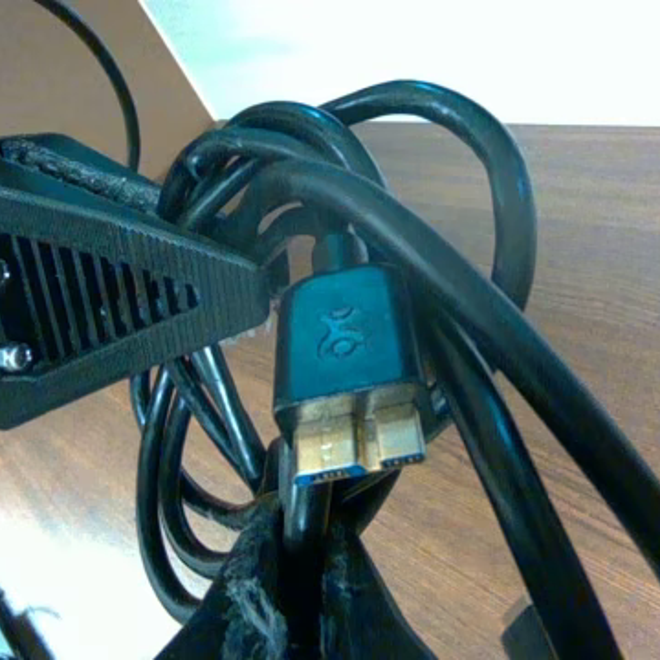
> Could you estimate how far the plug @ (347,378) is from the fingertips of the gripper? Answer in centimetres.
3.3 centimetres
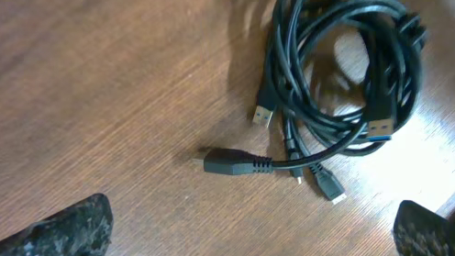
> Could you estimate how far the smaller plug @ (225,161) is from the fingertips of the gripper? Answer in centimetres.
9.5 centimetres
